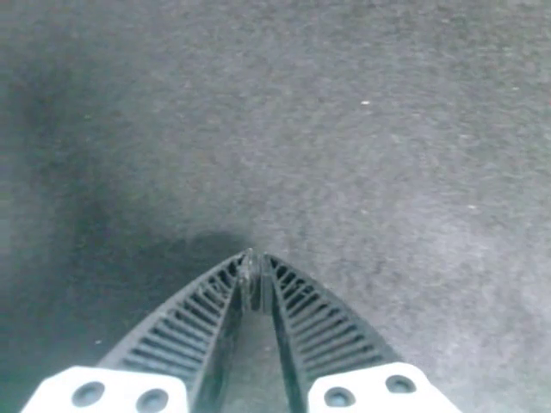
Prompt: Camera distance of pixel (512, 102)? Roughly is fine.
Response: 14 cm from the camera.

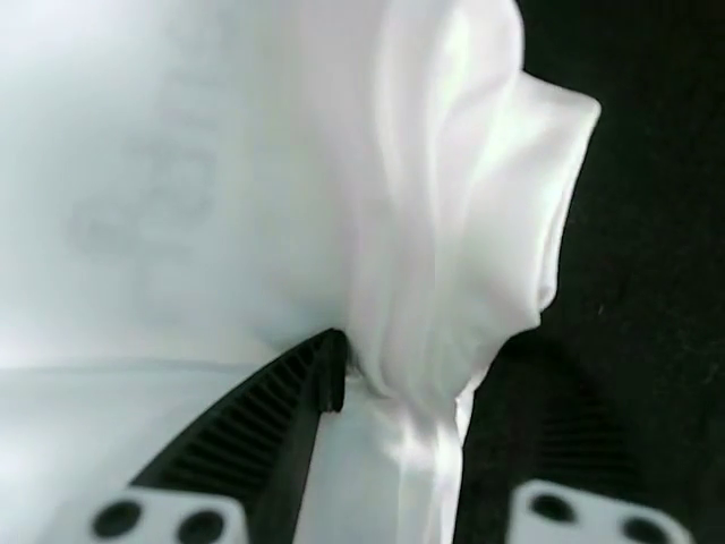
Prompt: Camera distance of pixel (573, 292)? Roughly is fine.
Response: 13 cm from the camera.

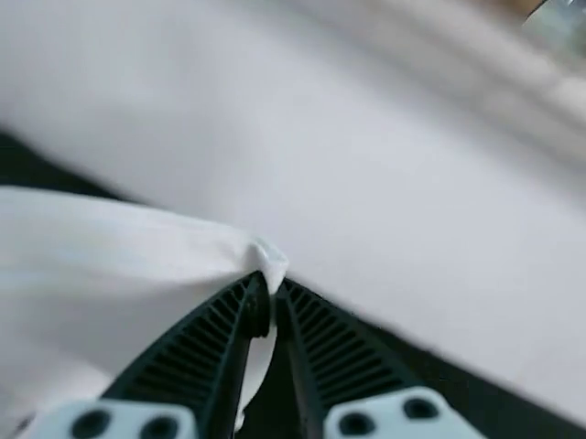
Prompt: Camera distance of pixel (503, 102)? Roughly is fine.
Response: 40 cm from the camera.

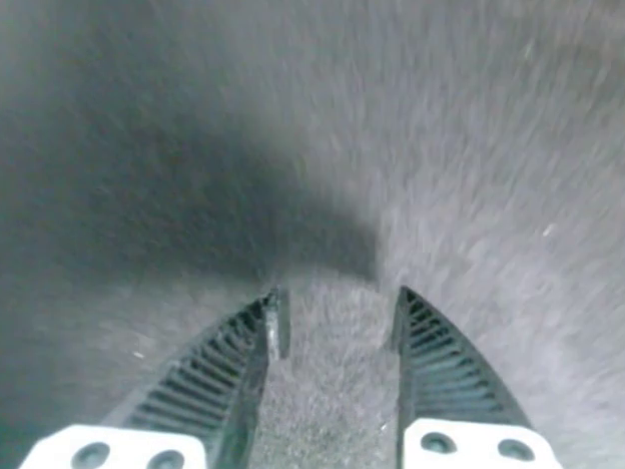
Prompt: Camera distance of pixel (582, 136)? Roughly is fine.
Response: 14 cm from the camera.

